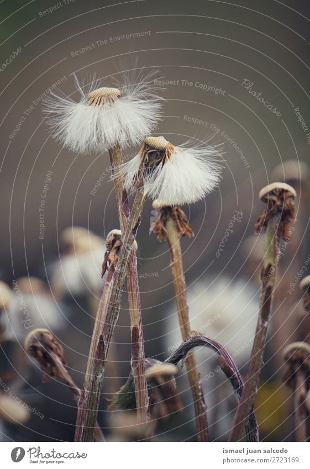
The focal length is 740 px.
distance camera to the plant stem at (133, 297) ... 19.6 centimetres
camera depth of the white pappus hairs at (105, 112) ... 19.3 centimetres
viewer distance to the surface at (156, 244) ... 19.7 centimetres
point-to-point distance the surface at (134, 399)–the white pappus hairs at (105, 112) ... 7.6 centimetres
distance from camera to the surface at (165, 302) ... 19.7 centimetres
